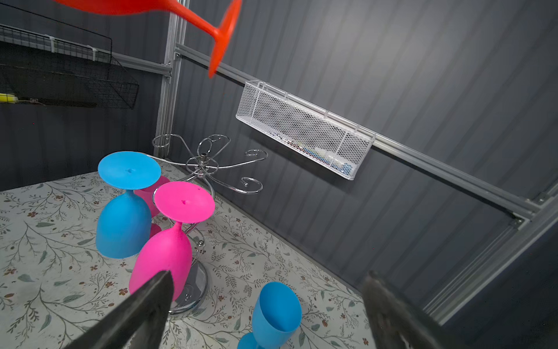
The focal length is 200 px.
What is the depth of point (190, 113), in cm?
85.8
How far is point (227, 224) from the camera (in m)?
0.717
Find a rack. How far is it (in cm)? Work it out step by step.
Location: (301, 125)
Edge pixels: (241, 96), (363, 158)
Apparent size = √((363 − 241)² + (158 − 96)²) = 137 px
True size ≈ 37.9 cm
Distance = focal length × true size / apparent size = 200 × 37.9 / 137 = 55.3 cm
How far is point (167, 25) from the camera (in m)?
0.752
